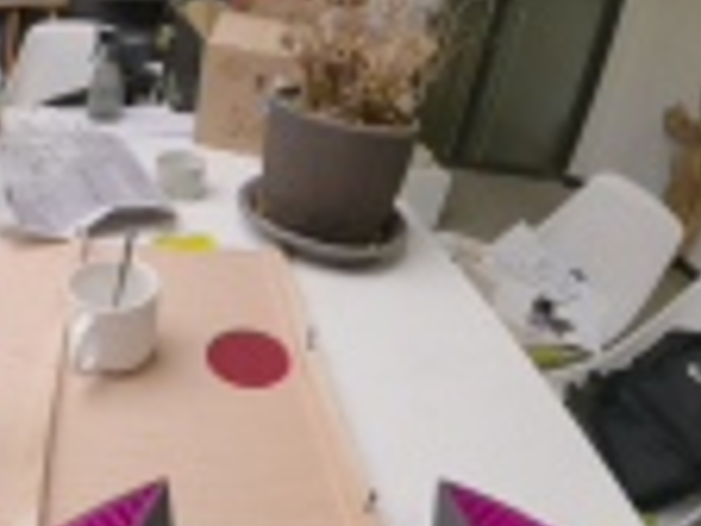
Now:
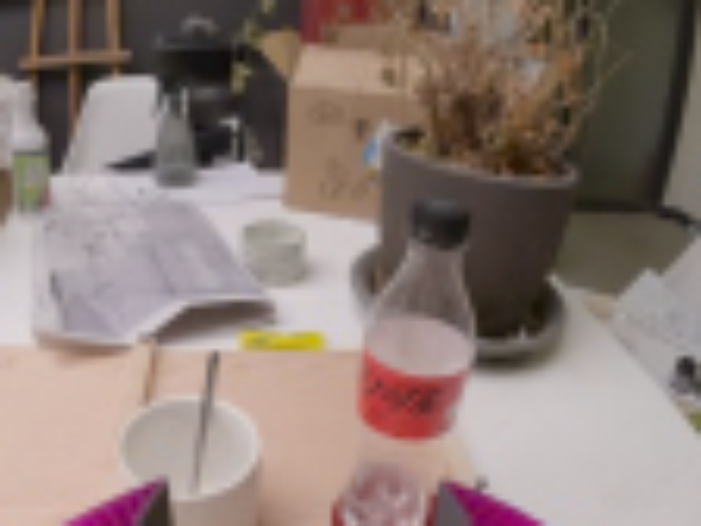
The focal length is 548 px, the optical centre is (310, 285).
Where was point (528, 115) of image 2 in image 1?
[382, 80]
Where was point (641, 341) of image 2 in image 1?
[505, 281]
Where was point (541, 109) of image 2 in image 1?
[395, 76]
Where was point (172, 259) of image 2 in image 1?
[100, 178]
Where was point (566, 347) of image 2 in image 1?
[407, 259]
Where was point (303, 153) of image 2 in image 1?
[212, 99]
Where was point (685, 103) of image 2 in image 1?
[600, 81]
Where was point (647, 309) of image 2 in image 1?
[518, 256]
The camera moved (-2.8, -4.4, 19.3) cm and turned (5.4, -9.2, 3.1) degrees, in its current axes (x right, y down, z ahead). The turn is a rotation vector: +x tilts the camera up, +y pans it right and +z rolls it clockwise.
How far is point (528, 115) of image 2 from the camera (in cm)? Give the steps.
Same point in image 1: (382, 80)
Lens distortion: too large to triangulate
Depth ≈ 50.7 cm
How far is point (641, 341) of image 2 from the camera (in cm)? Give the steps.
Same point in image 1: (505, 281)
Lens distortion: too large to triangulate
Depth ≈ 111.1 cm
